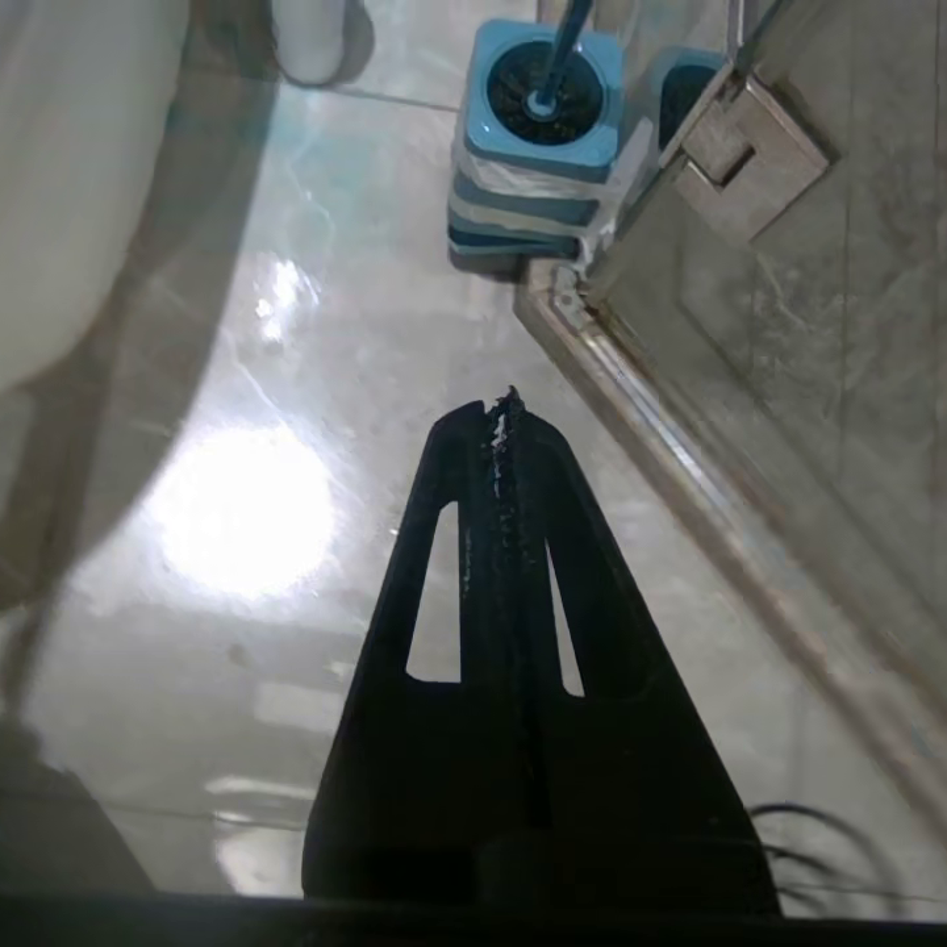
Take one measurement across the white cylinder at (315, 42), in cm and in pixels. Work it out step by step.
Real size ~ 5.3 cm
Opposite edges: (275, 42), (342, 42)
Size in pixels = 342 - 275 = 67 px
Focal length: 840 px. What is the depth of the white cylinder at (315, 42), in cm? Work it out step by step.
Distance = focal length * real size / size in pixels = 840 * 5.3 / 67 = 66.4 cm
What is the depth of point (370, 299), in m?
0.670
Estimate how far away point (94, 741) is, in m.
0.589
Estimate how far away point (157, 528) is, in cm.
62.4
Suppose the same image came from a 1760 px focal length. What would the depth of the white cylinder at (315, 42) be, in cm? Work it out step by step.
Distance = focal length * real size / size in pixels = 1760 * 5.3 / 67 = 139.2 cm
